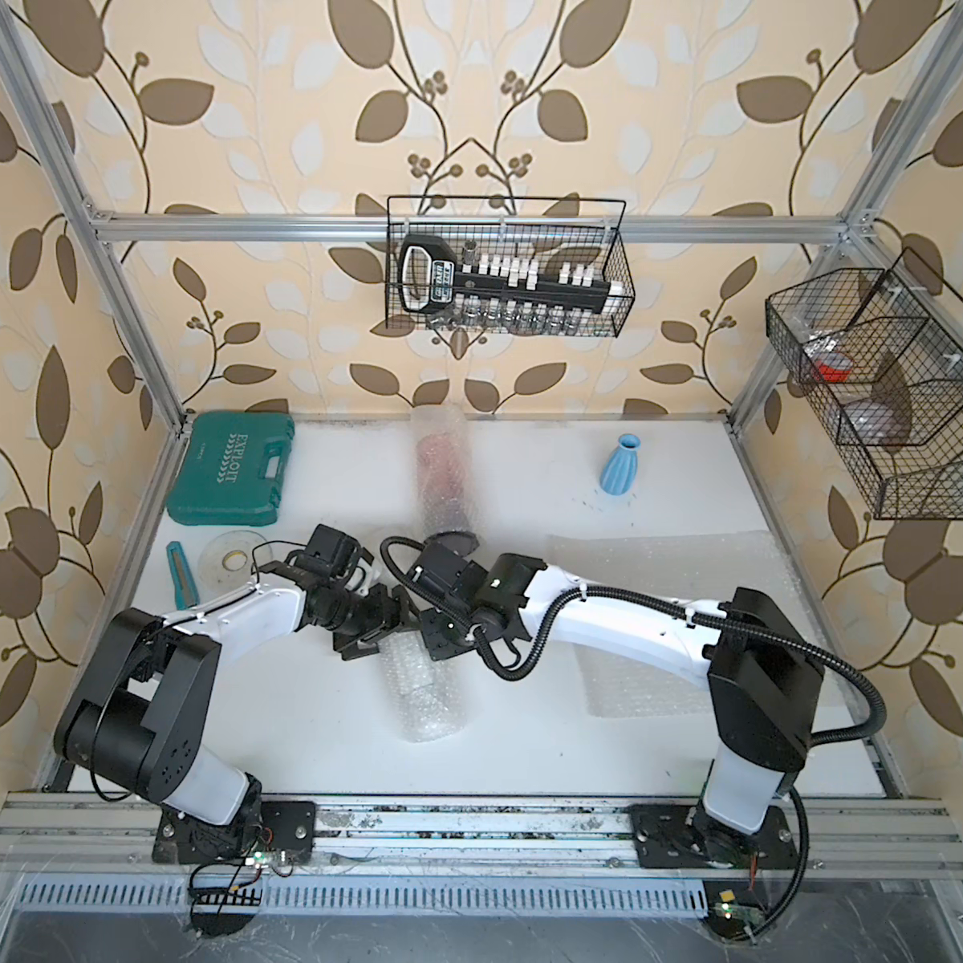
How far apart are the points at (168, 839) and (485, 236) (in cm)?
95.2
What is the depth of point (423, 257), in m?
0.836
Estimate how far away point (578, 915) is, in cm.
70.6
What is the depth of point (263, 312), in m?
1.065
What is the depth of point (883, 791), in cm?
79.0
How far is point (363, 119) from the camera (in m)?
0.828
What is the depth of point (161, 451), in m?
1.238
